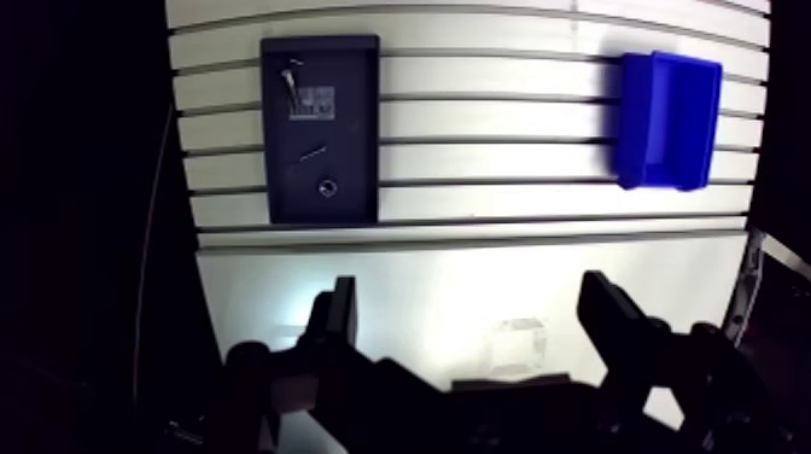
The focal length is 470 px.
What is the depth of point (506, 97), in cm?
50.4
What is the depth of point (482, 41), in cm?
47.1
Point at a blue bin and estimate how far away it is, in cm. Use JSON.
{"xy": [667, 103], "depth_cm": 49.3}
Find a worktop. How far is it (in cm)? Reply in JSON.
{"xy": [483, 260], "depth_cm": 56.2}
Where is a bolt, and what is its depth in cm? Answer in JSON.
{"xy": [292, 88], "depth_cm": 47.7}
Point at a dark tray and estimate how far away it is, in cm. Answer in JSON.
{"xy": [355, 134], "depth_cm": 50.6}
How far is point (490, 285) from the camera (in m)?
0.575
